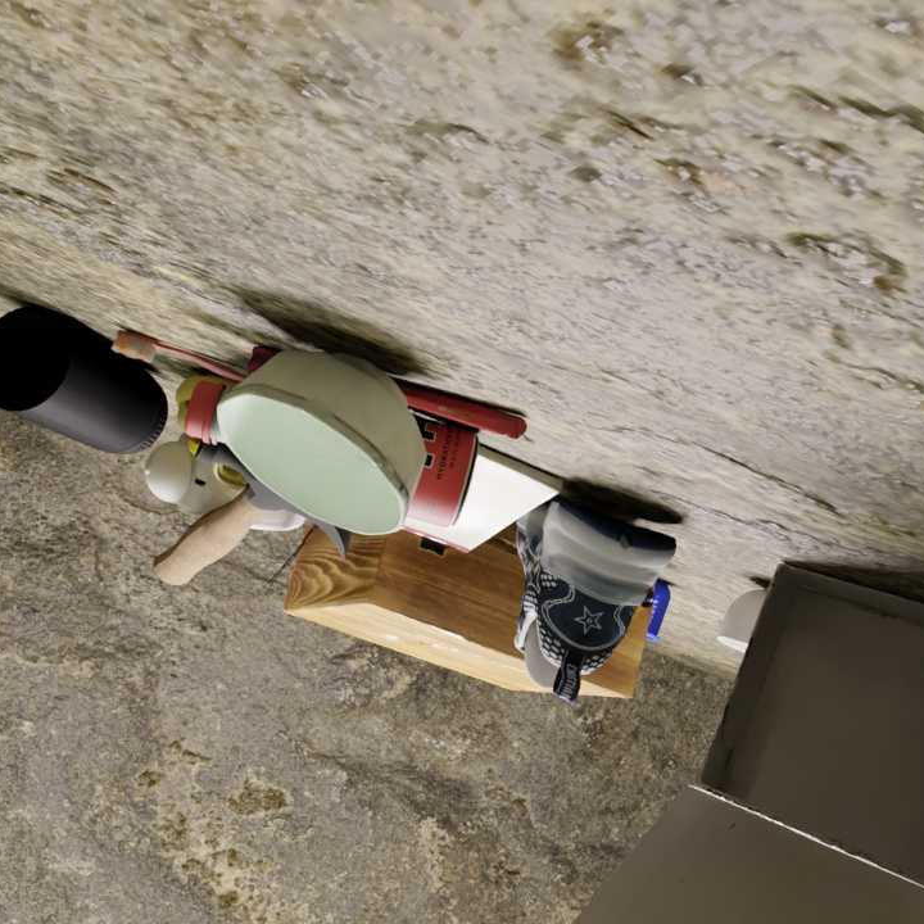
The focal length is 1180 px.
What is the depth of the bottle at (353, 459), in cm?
72.5
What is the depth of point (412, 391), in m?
0.66
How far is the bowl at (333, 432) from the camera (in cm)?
63.6
